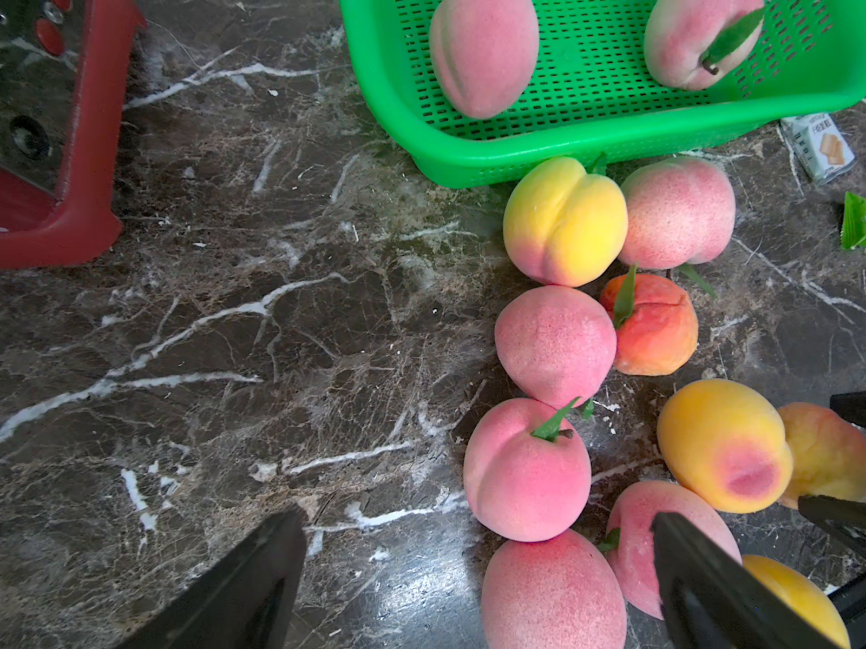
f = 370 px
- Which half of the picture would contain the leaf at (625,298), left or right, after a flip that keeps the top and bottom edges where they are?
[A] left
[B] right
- A
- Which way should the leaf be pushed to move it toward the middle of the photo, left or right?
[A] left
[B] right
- A
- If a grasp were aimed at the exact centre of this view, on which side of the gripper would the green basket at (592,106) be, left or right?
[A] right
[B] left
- A
